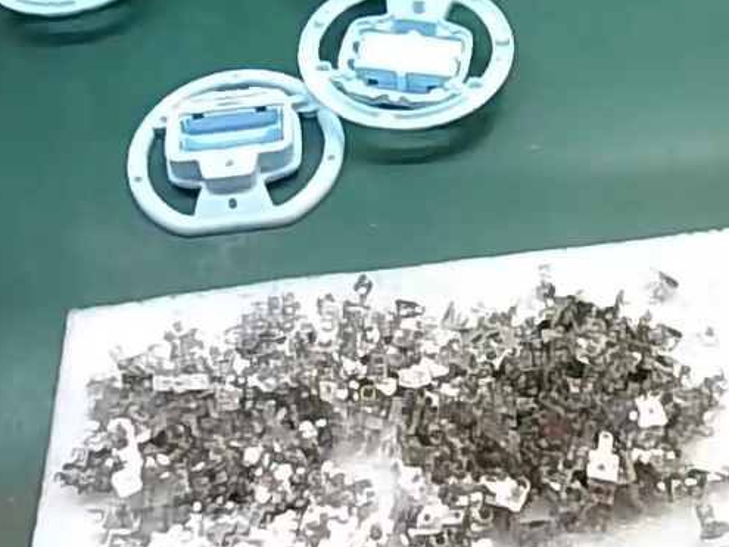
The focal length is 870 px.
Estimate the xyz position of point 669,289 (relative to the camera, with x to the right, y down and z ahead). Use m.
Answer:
(0.128, 0.006, 0.363)

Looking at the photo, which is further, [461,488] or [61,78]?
[61,78]

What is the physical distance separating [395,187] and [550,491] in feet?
0.556

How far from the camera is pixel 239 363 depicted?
1.153 ft

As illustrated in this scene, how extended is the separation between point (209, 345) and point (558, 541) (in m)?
0.156

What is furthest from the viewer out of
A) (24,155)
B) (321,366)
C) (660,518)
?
(24,155)

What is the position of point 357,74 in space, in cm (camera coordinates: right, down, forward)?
(-0.4, -10.3, 44.1)

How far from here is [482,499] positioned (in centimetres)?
31.6

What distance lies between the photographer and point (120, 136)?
1.458 ft

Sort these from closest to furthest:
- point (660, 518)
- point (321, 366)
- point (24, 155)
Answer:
point (660, 518), point (321, 366), point (24, 155)

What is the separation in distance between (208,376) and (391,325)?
76mm

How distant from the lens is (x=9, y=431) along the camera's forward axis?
1.179 feet

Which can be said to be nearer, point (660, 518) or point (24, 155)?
point (660, 518)

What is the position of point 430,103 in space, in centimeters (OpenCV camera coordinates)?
(3.2, -8.4, 42.0)

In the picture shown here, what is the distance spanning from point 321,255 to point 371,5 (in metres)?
0.151

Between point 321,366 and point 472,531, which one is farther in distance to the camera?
point 321,366

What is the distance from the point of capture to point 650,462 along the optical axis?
0.314 m

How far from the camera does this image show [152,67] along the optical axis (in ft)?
1.560

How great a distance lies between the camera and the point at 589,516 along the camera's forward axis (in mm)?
312

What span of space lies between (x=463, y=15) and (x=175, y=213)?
0.606ft

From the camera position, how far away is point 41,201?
1.403 ft

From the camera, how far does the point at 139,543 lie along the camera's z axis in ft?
1.059

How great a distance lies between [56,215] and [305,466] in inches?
7.32
